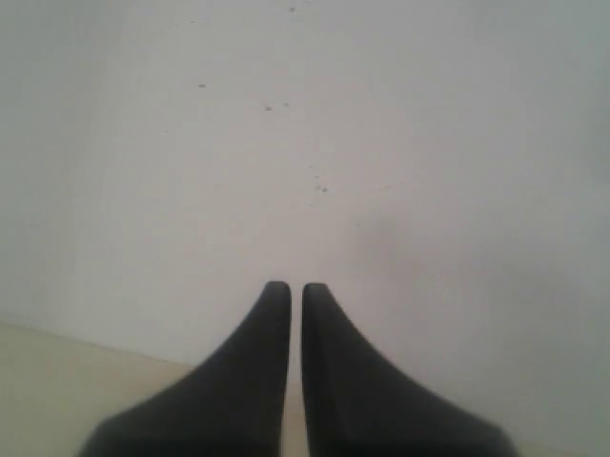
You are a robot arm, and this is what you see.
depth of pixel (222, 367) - 7.6 cm
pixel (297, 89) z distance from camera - 56.1 cm
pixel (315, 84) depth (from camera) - 55.9 cm
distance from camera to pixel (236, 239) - 58.2 cm
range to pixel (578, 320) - 59.7 cm
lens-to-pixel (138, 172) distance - 57.5 cm
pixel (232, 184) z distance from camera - 57.1 cm
